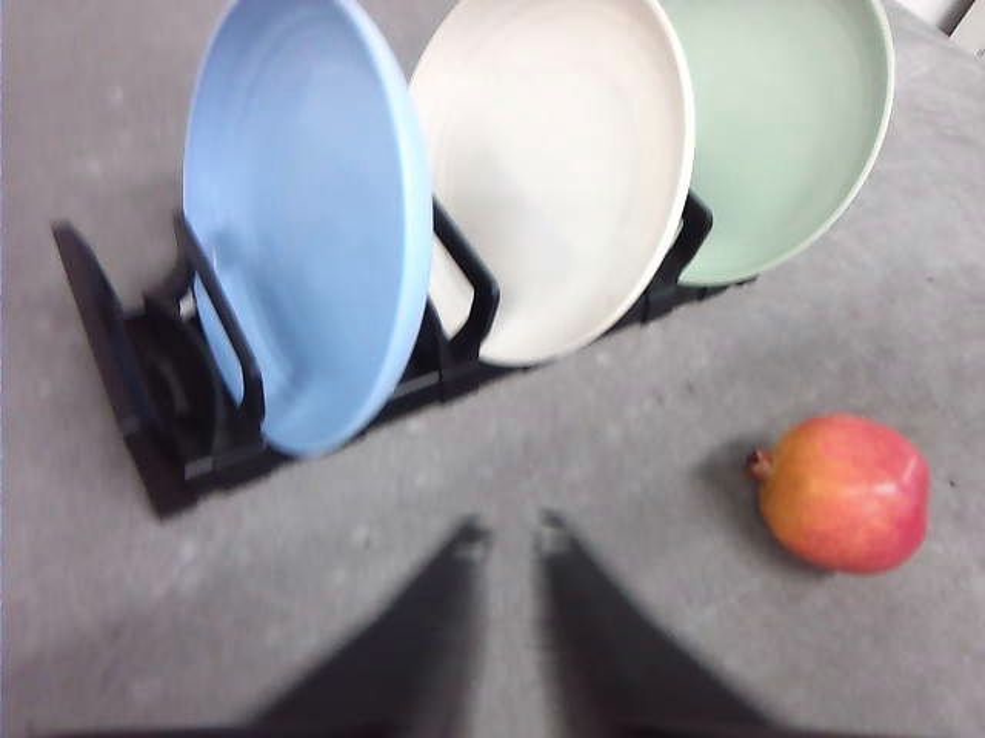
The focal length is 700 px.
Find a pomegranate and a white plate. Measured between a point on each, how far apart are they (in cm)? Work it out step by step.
Pomegranate: pixel (847, 492), depth ≈ 33.1 cm
White plate: pixel (554, 171), depth ≈ 37.8 cm
Offset across the image ≈ 21.3 cm
Depth offset = 37.8 − 33.1 = 4.7 cm
Straight-line distance = √(offset across the image² + depth offset²) = √(21.3² + 4.7²) = 21.8 cm
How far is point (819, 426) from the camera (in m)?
0.35
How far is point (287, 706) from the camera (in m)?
0.07
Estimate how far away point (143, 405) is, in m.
0.28
